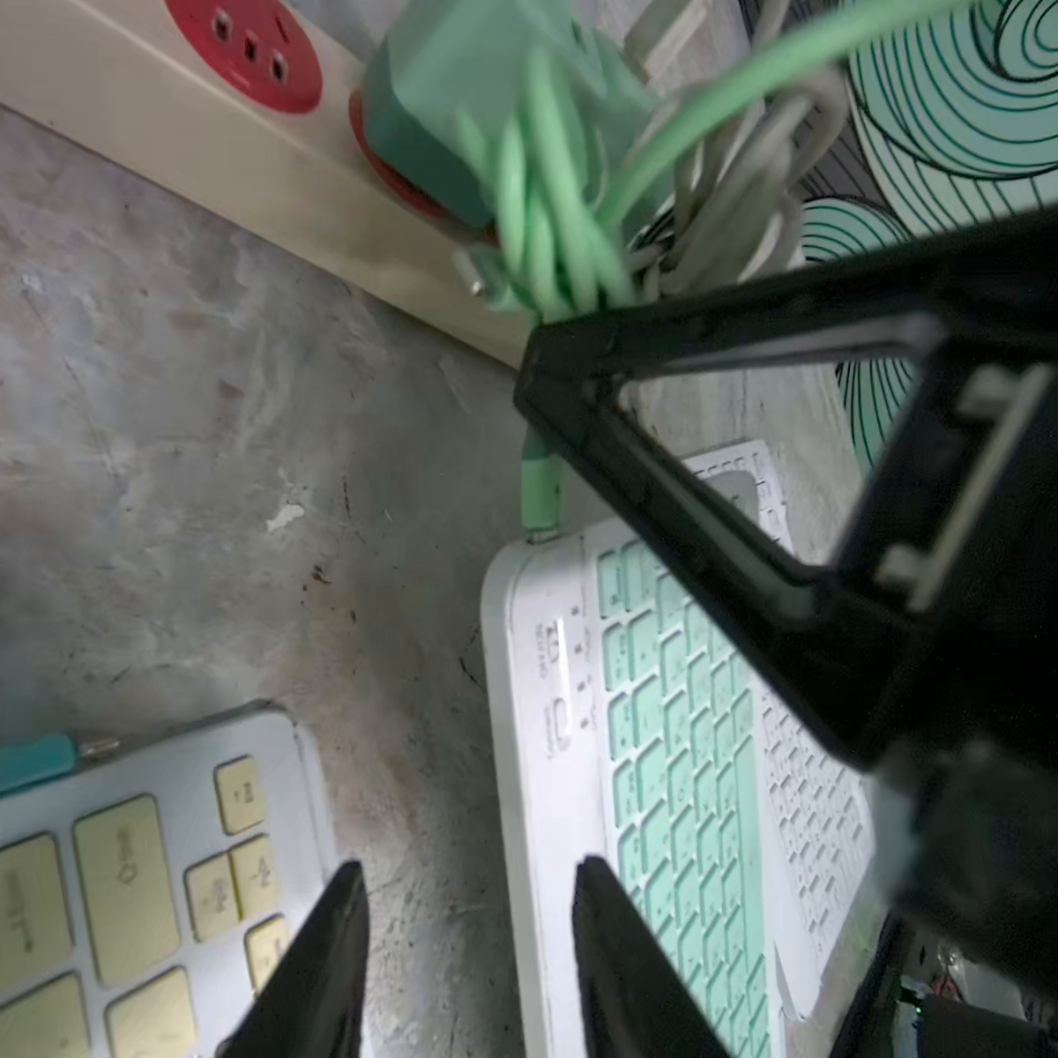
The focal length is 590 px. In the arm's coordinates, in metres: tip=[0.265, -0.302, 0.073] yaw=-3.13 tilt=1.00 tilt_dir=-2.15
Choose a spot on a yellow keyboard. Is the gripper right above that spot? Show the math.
Yellow keyboard: pixel (5, 915)
Spot straight below the gripper: (302, 834)
Error right in the image ≈ -0.055 m
Error up in the image ≈ -0.007 m
Image right, in the arm's axes = (cos(yaw), sin(yaw)) = (cos(-3.13), sin(-3.13)) = (-1.000, -0.012)
Image up, in the arm's axes = (-sin(yaw), cos(yaw)) = (0.012, -1.000)
Move = error right × image right + error up × image up = -0.055 × (-1.000, -0.012) + (-0.007) × (0.012, -1.000) = (0.055, 0.008) m
Target = tip + move = (0.265, -0.302) + (0.055, 0.008) = (0.320, -0.294) m
Length of the move = √(0.055² + 0.008²) = 0.056 m
Lined up (within 0.02 m)? 0.056 ≥ 0.02, so no
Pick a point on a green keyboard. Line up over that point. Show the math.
Green keyboard: pixel (672, 751)
Spot straight below the gripper: (302, 834)
Error right in the image ≈ 0.094 m
Error up in the image ≈ 0.016 m
Image right, in the arm's axes = (cos(yaw), sin(yaw)) = (cos(-3.13), sin(-3.13)) = (-1.000, -0.012)
Image up, in the arm's axes = (-sin(yaw), cos(yaw)) = (0.012, -1.000)
Move = error right × image right + error up × image up = 0.094 × (-1.000, -0.012) + 0.016 × (0.012, -1.000) = (-0.094, -0.017) m
Target = tip + move = (0.265, -0.302) + (-0.094, -0.017) = (0.171, -0.319) m
Length of the move = √((-0.094)² + (-0.017)²) = 0.096 m
Lined up already (within 0.02 m)? 0.096 ≥ 0.02, so no
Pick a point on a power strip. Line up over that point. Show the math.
Power strip: pixel (297, 174)
Spot straight below the gripper: (302, 834)
Error right in the image ≈ -0.026 m
Error up in the image ≈ 0.144 m
Image right, in the arm's axes = (cos(yaw), sin(yaw)) = (cos(-3.13), sin(-3.13)) = (-1.000, -0.012)
Image up, in the arm's axes = (-sin(yaw), cos(yaw)) = (0.012, -1.000)
Move = error right × image right + error up × image up = -0.026 × (-1.000, -0.012) + 0.144 × (0.012, -1.000) = (0.028, -0.144) m
Target = tip + move = (0.265, -0.302) + (0.028, -0.144) = (0.293, -0.446) m
Length of the move = √(0.028² + (-0.144)²) = 0.147 m
Lined up already (within 0.02 m)? 0.147 ≥ 0.02, so no
